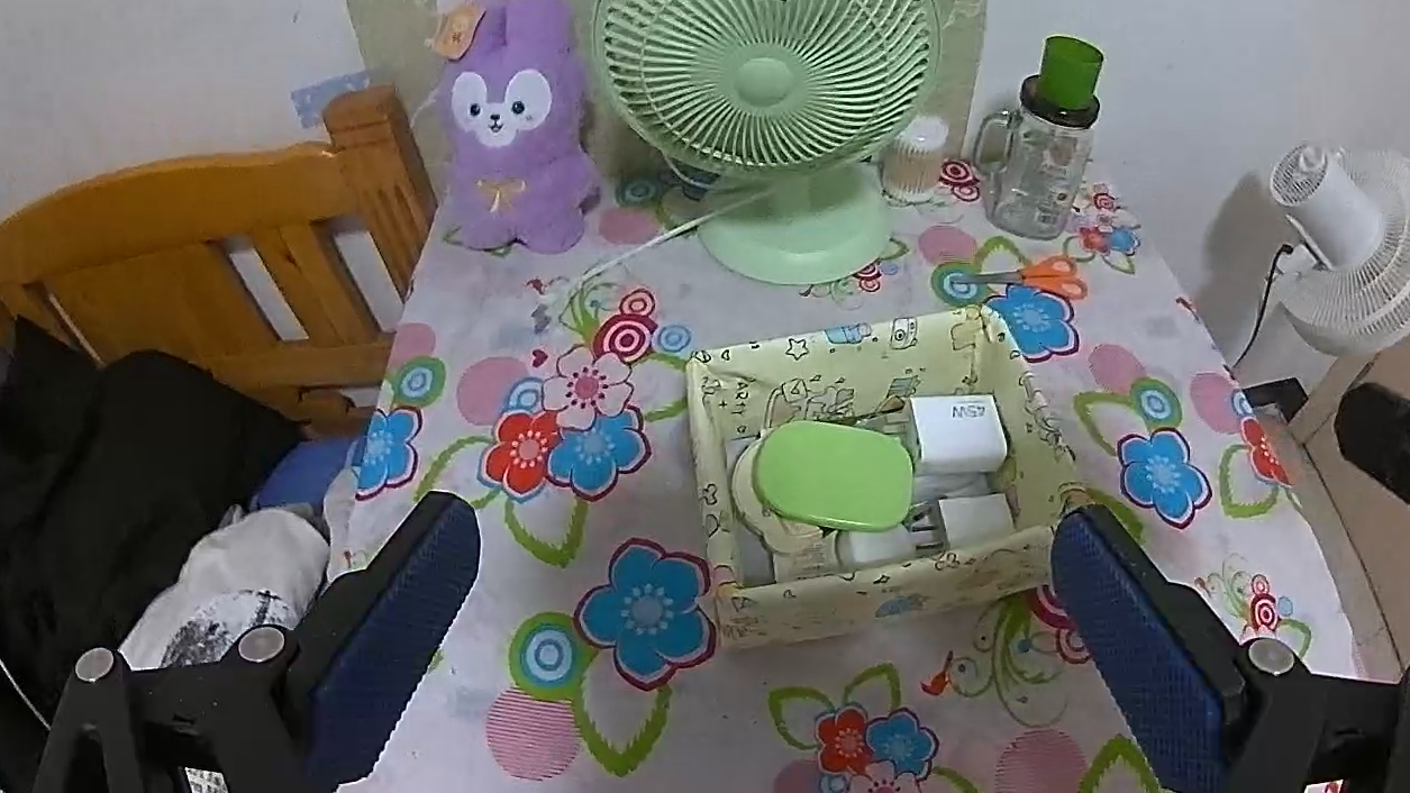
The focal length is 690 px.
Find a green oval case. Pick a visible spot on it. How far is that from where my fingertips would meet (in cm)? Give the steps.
Where the fingertips would meet: pixel (759, 480), depth: about 13.1 cm
Green oval case: pixel (835, 473), depth: about 38.7 cm
Forward = object depth - fingertip depth = 38.7 - 13.1 = 25.6 cm
Right of the fingertips: about 4.3 cm
Down from the fingertips: about 6.4 cm
Total distance = sqrt(forward^2 + right^2 + down^2) = sqrt(25.6^2 + 4.3^2 + 6.4^2) = 26.7 cm
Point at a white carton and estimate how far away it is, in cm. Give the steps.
Location: (963, 427)
Edge pixels: (956, 395), (956, 475)
Apparent span = 475 - 395 = 80 px
Physical span: about 4.9 cm
Distance from the camera = focal length * physical span / apparent span = 690 * 4.9 / 80 = 42.3 cm
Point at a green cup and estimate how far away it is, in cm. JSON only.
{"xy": [1071, 73], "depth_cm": 49.9}
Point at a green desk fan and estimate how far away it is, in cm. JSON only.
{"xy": [766, 80], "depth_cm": 39.3}
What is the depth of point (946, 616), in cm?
37.9
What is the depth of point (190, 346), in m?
0.712
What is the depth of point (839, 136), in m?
0.434
